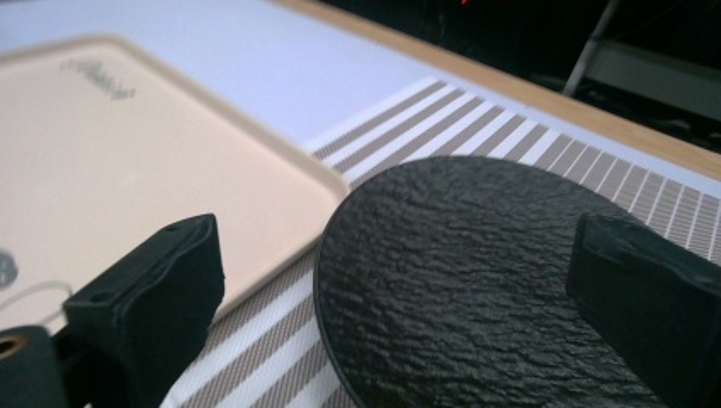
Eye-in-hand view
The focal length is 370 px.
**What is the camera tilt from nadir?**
46°

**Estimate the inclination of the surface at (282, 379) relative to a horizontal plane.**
1°

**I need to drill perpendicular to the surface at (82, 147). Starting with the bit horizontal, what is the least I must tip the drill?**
89°

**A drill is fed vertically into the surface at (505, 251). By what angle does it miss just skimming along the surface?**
86°

